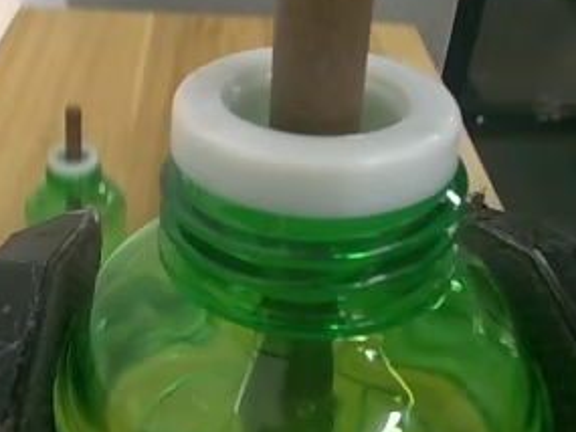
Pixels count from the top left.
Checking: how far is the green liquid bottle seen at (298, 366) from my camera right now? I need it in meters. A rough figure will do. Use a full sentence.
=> The green liquid bottle seen at (298, 366) appears at a camera distance of 0.07 meters.
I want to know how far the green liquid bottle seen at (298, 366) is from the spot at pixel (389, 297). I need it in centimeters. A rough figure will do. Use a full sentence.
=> From the green liquid bottle seen at (298, 366) to the spot at pixel (389, 297) it is 1 centimeter.
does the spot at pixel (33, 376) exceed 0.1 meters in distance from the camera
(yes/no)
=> No.
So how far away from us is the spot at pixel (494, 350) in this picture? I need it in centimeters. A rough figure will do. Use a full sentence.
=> Looking through the camera, the spot at pixel (494, 350) is about 7 centimeters away.
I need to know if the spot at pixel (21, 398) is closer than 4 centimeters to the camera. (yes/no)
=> No.
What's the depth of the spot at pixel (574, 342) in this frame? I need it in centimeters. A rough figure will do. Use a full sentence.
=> In this image, the depth of the spot at pixel (574, 342) is roughly 7 centimeters.
